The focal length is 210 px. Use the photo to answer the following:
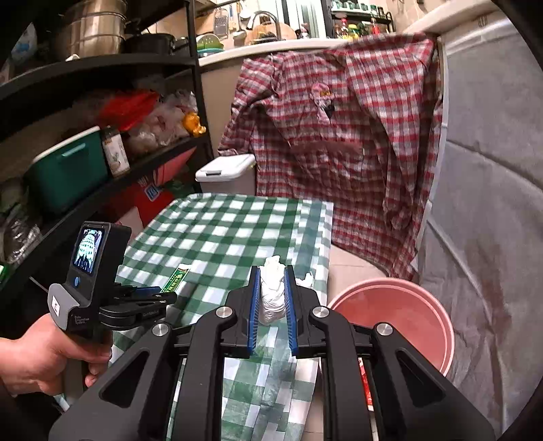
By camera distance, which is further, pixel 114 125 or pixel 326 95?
pixel 326 95

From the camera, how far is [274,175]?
893 millimetres

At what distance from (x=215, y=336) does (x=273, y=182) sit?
86.9 cm

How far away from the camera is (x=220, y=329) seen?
0.221 feet

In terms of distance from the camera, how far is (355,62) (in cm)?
42.1

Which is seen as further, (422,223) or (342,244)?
(342,244)

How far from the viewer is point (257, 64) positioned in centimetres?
66.1

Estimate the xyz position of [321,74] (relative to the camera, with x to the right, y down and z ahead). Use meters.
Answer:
(0.165, -0.489, 0.550)

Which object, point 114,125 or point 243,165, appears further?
point 243,165

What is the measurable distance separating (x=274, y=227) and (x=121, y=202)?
1.644ft

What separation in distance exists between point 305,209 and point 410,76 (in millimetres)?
441

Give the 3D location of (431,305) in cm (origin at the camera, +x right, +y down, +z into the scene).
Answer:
(29.8, 15.5, 28.1)

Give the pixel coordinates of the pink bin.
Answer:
(400, 315)

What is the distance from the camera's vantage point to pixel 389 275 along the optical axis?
2.027ft

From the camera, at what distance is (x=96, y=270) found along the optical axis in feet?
0.43

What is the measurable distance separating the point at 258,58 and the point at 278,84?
0.16m

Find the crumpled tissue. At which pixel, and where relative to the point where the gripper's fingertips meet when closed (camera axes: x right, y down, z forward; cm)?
[271, 291], offset (-0.1, 0.6, -0.5)

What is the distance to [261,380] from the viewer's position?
19.8cm

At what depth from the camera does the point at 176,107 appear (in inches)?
30.69
